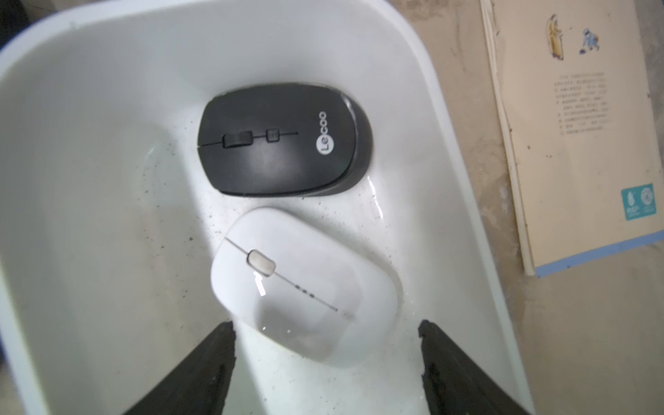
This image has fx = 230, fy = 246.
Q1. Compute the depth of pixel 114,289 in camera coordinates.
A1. 10.9 cm

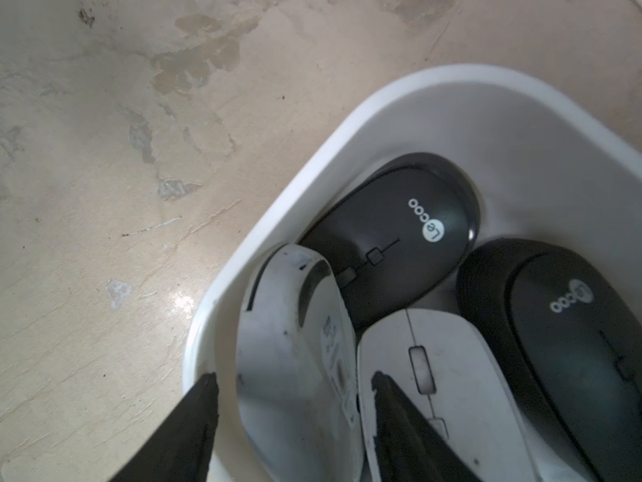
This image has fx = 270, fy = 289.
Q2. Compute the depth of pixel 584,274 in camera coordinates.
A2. 12.1 cm

